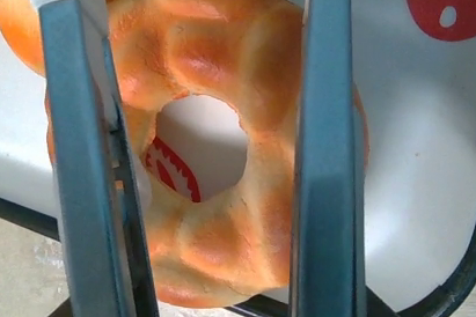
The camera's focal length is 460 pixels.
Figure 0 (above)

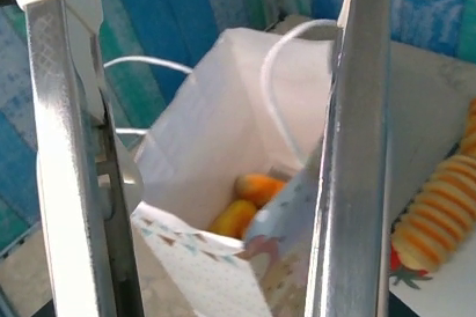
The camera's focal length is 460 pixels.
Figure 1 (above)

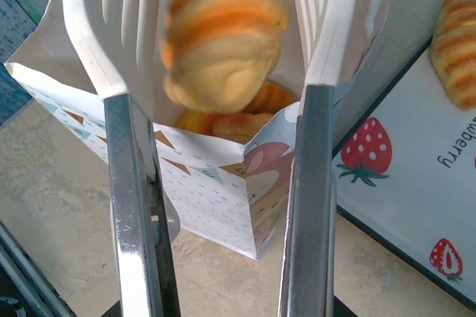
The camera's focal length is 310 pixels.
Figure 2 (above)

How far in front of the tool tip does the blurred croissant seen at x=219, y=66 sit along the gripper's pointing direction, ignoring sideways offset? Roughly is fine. about 7 cm
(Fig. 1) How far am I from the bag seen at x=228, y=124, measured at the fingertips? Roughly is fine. about 39 cm
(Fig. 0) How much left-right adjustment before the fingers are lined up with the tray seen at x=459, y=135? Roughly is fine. right 7 cm
